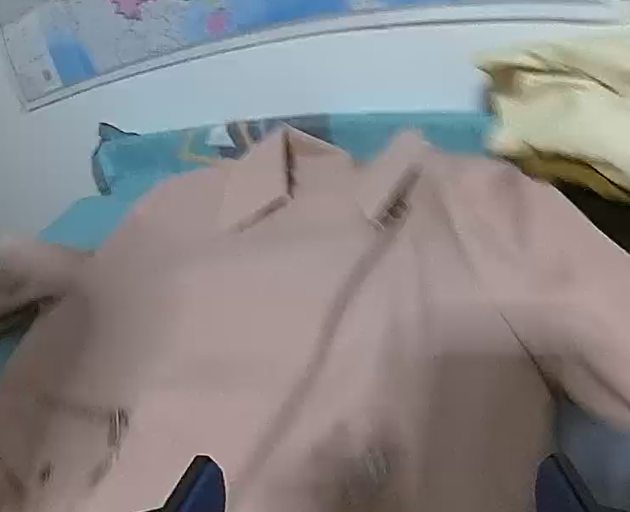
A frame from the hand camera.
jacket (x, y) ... (374, 332)
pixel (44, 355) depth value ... 411 mm
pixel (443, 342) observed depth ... 279 mm
